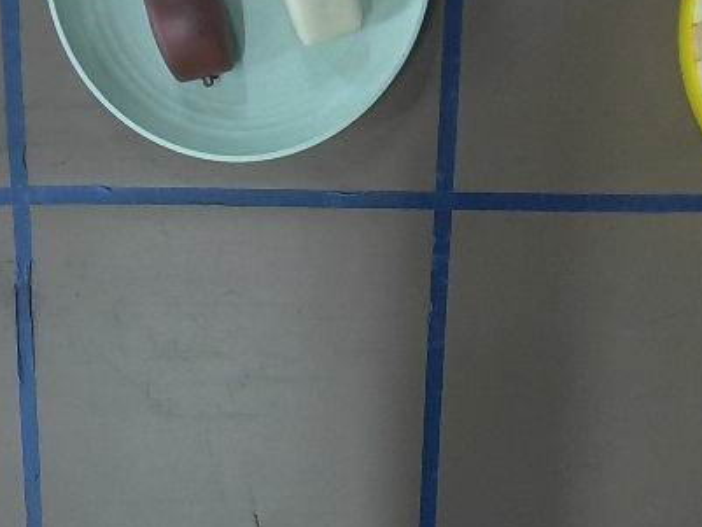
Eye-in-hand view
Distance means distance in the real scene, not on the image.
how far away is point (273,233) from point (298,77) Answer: 8.6 centimetres
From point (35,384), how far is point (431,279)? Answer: 24.1 centimetres
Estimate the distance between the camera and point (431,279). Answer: 46.2 centimetres
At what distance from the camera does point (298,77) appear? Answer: 44.5 centimetres
